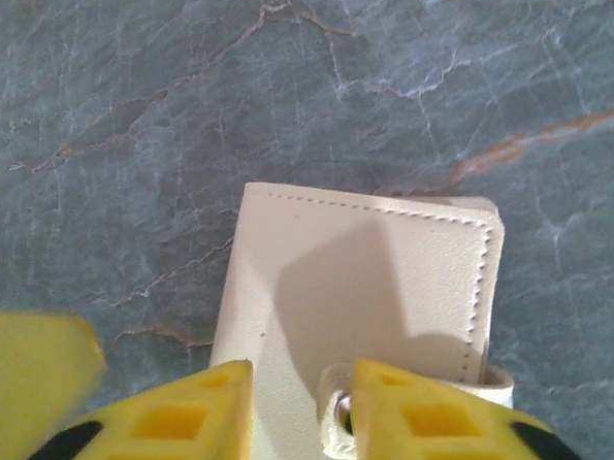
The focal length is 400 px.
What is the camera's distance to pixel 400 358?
9.3 centimetres

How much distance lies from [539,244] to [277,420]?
0.08m

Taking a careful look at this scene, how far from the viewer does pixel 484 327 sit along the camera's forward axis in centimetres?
8.9

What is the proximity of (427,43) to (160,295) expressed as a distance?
131 mm

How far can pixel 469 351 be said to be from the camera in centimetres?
8.9

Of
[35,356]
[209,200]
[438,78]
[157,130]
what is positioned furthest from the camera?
[157,130]

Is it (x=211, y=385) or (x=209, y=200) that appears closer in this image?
(x=211, y=385)

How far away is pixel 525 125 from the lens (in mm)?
109

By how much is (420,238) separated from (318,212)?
2.7 cm

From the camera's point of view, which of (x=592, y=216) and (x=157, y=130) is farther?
(x=157, y=130)

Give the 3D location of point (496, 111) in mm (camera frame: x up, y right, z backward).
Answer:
(33, 54, -113)

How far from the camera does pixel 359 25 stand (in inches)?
5.45

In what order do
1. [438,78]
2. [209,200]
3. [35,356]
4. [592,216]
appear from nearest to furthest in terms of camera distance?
[35,356]
[592,216]
[438,78]
[209,200]

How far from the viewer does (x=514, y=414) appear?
6.7 cm

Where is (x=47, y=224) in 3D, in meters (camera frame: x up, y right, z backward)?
(0.003, -0.129, -0.198)

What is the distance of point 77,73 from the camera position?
0.690 feet

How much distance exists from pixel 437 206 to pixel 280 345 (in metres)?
0.05

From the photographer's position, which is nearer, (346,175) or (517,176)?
(517,176)

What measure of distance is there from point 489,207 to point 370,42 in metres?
0.07

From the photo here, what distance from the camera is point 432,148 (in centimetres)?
12.0

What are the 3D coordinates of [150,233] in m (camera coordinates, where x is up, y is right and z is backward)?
(-0.001, -0.065, -0.165)

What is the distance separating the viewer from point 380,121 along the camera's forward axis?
0.13 meters

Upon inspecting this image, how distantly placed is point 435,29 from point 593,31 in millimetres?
42
